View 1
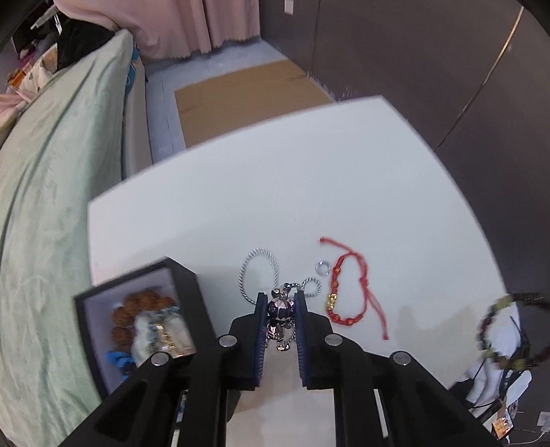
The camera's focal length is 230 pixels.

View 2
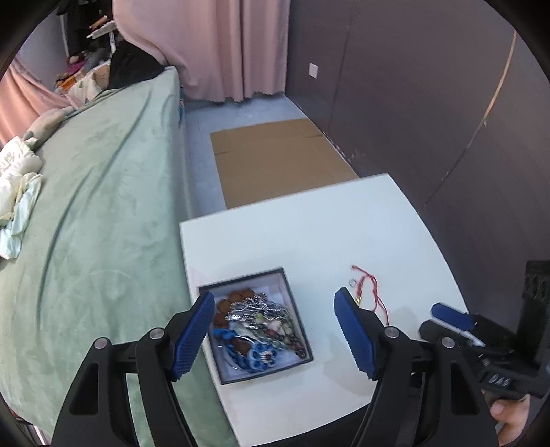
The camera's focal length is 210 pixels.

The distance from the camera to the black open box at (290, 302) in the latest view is twenty-three centimetres.
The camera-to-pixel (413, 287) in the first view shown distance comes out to eighteen centimetres.
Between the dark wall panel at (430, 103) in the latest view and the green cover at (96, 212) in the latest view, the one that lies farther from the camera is the dark wall panel.
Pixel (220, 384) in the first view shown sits five centimetres from the camera.
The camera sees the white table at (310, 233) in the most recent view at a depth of thirty-four centimetres.
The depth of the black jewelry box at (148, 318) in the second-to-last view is fifteen centimetres.
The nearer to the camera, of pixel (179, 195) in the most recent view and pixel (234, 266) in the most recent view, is pixel (234, 266) in the most recent view.
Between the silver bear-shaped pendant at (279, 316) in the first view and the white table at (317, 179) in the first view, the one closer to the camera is the silver bear-shaped pendant.
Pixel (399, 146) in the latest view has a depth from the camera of seventy centimetres.
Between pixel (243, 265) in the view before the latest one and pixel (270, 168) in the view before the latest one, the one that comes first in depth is pixel (243, 265) in the view before the latest one.
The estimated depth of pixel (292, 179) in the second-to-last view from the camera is twenty-two centimetres.
